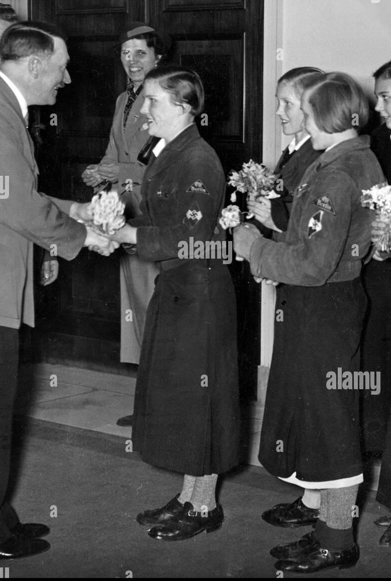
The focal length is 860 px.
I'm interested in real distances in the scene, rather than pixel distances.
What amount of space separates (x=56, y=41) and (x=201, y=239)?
2.99 feet

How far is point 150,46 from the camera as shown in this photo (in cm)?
455

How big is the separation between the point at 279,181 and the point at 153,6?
1.77 m

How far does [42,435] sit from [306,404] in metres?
1.86

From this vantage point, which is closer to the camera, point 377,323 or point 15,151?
point 15,151

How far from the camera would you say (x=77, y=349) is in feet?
17.7

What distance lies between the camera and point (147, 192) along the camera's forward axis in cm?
343

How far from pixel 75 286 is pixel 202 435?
7.21ft

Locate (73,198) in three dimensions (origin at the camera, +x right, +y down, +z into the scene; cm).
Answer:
(-76, -57, 539)

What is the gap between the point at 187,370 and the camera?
11.2 ft

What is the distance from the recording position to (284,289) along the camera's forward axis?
326cm

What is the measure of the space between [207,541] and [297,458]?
0.53 metres

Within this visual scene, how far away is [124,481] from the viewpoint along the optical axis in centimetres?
397

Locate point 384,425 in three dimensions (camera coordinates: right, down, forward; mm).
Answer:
(898, 641, 4101)

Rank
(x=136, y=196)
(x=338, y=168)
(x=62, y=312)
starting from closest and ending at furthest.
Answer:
(x=338, y=168), (x=136, y=196), (x=62, y=312)

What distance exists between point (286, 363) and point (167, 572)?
87cm

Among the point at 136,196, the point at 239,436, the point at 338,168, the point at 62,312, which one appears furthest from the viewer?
the point at 62,312

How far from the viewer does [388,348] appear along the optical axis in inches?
160

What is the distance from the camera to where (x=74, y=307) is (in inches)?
211

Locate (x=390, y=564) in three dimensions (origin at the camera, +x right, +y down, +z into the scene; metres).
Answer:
(0.72, 1.02, 3.21)

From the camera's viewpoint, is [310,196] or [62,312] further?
[62,312]

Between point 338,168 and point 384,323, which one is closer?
point 338,168

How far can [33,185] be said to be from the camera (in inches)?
123
